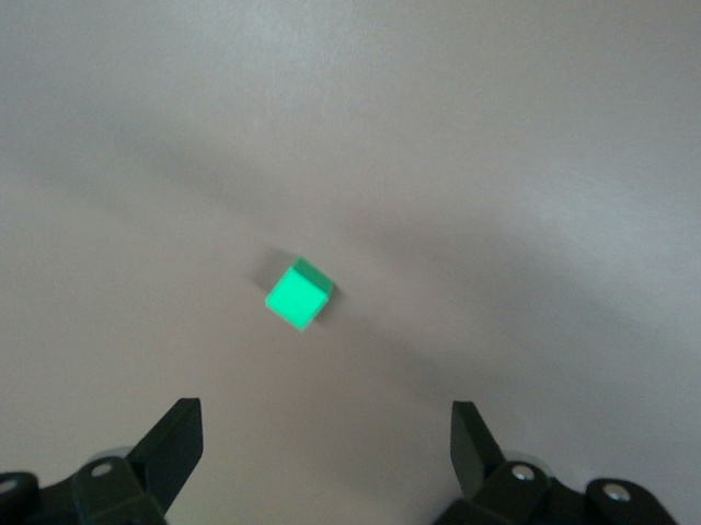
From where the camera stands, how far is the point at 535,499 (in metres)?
0.095

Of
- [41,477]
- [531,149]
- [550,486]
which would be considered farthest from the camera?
[41,477]

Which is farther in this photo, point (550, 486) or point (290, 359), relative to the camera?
point (290, 359)

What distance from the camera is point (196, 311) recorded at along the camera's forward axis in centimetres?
35.7

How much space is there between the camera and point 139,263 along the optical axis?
1.138ft

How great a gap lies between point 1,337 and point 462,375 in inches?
16.02

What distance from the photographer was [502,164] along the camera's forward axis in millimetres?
316

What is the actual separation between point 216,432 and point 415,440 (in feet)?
0.598

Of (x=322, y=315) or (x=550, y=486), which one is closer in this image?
(x=550, y=486)

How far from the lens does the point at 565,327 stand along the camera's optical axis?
0.343 m

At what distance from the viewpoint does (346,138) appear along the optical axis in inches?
12.35

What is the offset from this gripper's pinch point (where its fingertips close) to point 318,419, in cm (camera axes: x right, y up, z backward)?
(-2.2, -7.5, -21.6)

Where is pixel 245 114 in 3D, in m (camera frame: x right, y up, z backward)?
(-0.080, 0.113, -0.312)

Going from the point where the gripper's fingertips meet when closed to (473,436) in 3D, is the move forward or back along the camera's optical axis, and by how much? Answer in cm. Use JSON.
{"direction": "back", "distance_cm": 4.1}

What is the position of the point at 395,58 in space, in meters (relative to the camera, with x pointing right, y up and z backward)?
(0.030, 0.148, -0.299)

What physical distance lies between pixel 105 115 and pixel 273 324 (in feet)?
0.675

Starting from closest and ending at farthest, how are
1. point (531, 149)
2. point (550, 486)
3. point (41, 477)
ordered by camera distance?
point (550, 486) → point (531, 149) → point (41, 477)

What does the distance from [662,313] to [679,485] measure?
16.3 centimetres

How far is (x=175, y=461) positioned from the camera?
0.130m

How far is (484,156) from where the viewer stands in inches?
12.39

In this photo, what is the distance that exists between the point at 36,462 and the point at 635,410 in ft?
1.810

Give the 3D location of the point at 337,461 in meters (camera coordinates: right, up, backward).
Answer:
(-0.015, -0.180, -0.391)

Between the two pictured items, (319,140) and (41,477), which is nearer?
(319,140)

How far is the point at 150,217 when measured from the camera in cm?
33.6

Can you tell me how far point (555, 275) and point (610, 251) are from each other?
0.147ft

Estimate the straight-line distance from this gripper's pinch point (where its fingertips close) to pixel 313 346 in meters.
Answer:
0.200

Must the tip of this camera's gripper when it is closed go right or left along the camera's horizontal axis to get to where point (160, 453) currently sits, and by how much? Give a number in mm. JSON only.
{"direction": "left", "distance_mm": 45}
